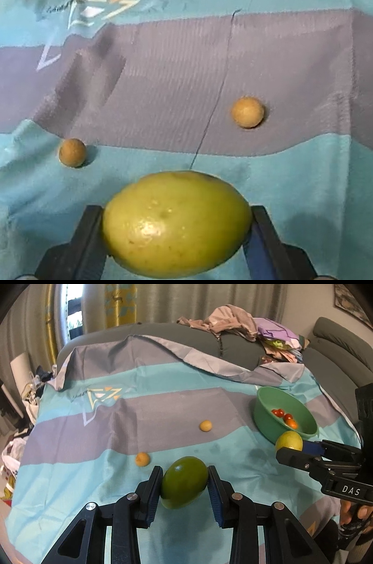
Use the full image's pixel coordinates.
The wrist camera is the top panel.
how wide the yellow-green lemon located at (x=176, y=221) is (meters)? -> approximately 0.032 m
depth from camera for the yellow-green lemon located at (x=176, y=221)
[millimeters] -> approximately 98 mm
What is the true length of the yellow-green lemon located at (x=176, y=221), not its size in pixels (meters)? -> approximately 0.045 m
